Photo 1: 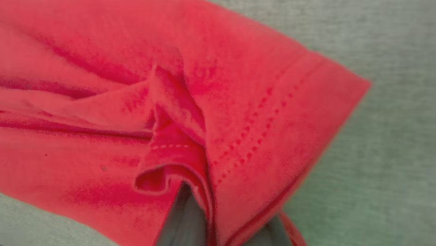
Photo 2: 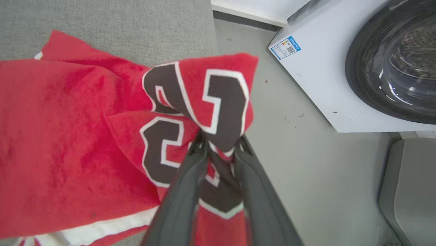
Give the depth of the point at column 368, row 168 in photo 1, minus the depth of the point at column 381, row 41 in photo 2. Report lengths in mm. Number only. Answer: -366
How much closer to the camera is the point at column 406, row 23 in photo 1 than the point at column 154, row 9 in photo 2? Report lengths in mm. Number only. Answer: 94
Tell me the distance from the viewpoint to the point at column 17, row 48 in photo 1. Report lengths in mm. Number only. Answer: 135
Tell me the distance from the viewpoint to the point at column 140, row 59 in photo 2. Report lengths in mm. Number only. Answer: 170
